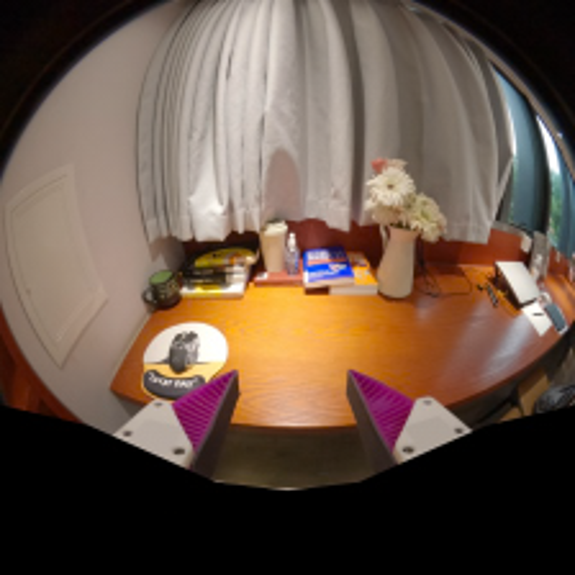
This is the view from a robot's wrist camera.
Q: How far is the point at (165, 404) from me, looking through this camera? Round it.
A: Estimated at 0.09 m.
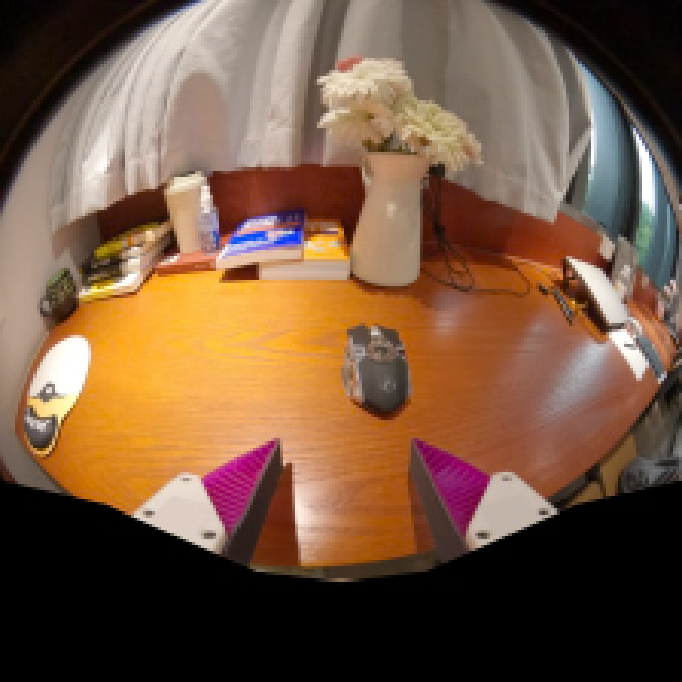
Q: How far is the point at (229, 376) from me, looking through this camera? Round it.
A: Estimated at 0.28 m.
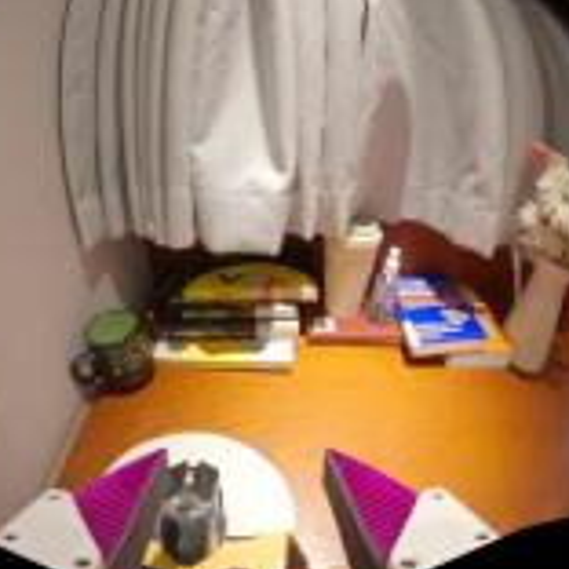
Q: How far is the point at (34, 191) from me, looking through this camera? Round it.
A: Estimated at 0.27 m.
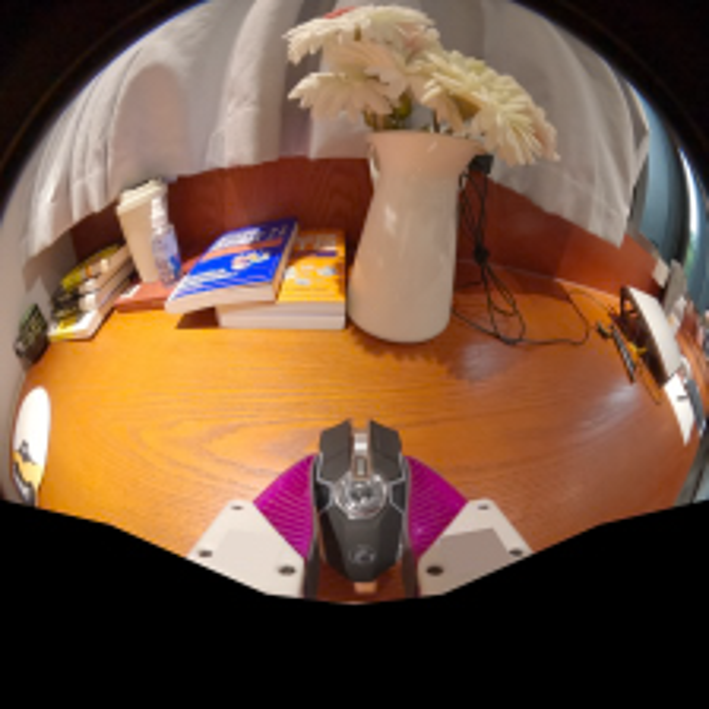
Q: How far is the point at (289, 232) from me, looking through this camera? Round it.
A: Estimated at 0.37 m.
